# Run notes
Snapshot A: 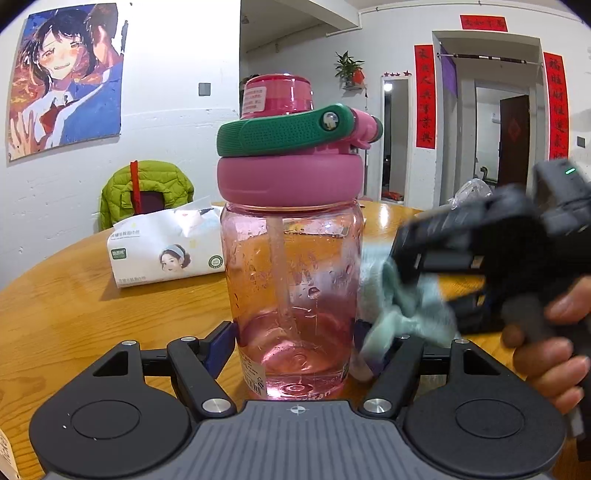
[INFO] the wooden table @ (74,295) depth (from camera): 0.32 metres
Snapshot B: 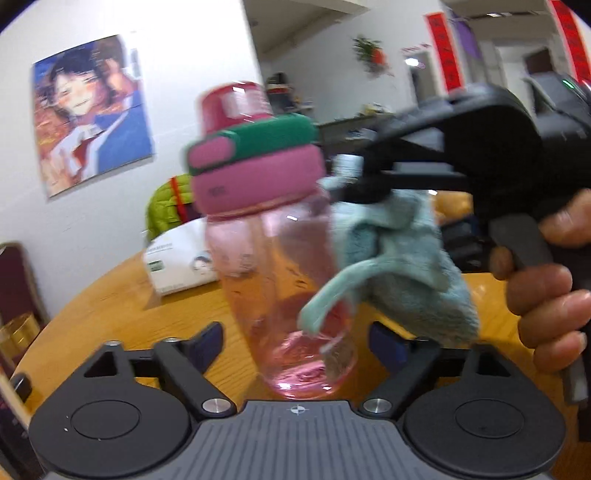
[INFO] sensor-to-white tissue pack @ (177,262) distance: 0.42 metres
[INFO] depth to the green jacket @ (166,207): 1.62 metres
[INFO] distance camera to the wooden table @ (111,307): 0.43 metres
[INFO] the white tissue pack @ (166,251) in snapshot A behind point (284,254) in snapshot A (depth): 0.26 metres
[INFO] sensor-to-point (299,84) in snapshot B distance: 3.97 metres
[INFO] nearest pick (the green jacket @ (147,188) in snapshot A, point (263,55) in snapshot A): the green jacket @ (147,188) in snapshot A
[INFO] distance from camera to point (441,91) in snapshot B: 2.47 metres
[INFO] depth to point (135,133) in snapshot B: 1.52 metres
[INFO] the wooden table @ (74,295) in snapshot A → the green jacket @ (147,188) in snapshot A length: 1.43 metres
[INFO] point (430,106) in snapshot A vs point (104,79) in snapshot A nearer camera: point (104,79) in snapshot A
